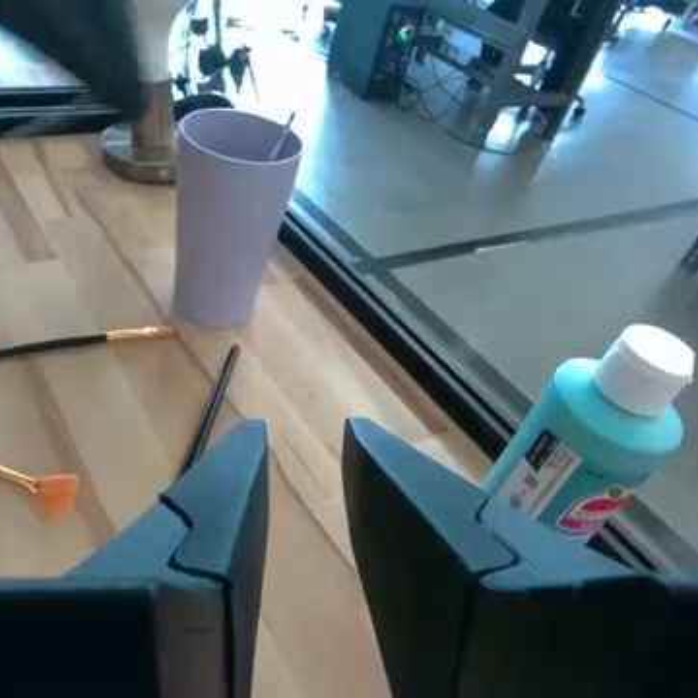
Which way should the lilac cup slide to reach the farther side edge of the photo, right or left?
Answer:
right
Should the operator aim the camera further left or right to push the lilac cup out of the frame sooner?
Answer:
right
